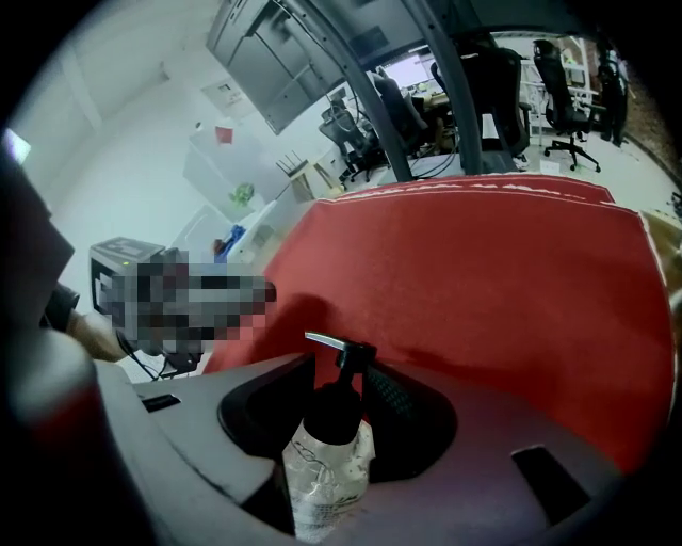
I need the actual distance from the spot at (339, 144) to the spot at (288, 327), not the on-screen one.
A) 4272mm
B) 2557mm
B)
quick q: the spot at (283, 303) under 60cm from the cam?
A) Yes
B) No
A)
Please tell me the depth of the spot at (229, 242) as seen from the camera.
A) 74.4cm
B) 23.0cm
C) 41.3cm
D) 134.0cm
A)
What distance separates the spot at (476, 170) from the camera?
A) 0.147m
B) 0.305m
B)
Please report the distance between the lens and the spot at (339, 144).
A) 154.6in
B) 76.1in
B)
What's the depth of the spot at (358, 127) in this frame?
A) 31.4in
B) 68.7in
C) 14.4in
B)
